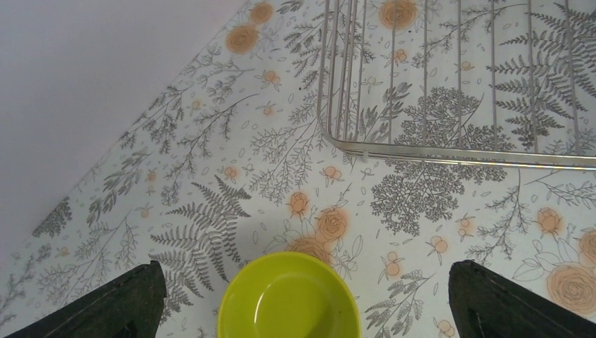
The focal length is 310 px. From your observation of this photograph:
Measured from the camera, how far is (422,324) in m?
0.26

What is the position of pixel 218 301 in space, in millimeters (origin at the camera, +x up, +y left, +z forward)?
(-131, 79, 297)

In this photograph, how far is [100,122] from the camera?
1.091ft

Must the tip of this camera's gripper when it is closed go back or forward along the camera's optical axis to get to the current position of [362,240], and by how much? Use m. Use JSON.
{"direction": "forward", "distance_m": 0.190}

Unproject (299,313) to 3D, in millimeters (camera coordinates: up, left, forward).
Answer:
(-129, -1, 270)

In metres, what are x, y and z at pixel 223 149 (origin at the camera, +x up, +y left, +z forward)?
(0.020, 0.084, 0.335)

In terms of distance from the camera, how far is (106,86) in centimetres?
31.0

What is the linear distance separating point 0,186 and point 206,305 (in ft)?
0.76

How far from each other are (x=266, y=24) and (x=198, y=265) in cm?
28.3

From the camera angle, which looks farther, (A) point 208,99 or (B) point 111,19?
(A) point 208,99

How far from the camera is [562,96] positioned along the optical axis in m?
0.28

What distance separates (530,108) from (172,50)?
1.226ft

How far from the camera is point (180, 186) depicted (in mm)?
334

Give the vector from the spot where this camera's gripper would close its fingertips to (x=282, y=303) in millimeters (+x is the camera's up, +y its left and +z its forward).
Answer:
(-87, 17, 178)

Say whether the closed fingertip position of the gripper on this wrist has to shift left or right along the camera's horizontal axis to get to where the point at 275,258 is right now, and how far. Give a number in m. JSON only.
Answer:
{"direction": "left", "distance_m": 0.021}

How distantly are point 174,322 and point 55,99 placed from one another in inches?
9.47

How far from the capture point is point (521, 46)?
0.981 feet

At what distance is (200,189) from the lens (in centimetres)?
32.8

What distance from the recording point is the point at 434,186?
11.19 inches

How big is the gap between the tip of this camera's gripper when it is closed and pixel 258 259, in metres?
0.16

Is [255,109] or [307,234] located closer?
[307,234]

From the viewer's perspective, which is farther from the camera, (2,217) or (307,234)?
(2,217)

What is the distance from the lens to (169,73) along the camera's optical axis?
0.36 metres

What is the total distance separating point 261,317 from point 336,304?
7.0cm

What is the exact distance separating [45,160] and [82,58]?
119 mm
